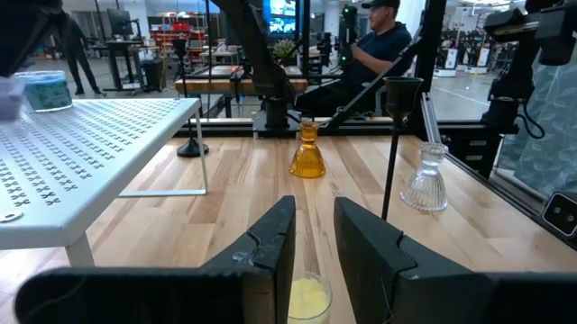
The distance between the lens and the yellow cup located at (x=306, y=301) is 24.1 centimetres.
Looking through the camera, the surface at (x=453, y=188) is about 49.1 centimetres away.
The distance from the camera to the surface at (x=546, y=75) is 179.1 centimetres.
